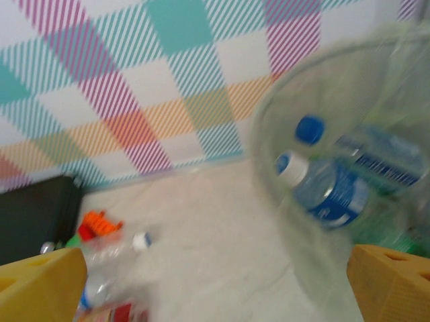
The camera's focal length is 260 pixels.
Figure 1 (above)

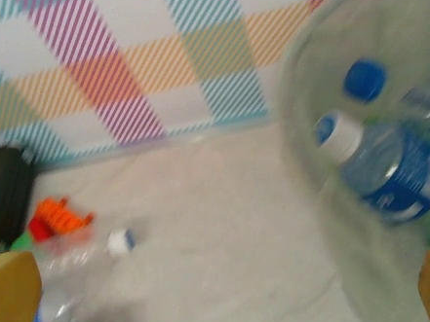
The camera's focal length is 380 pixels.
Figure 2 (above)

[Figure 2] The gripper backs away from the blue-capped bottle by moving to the left.
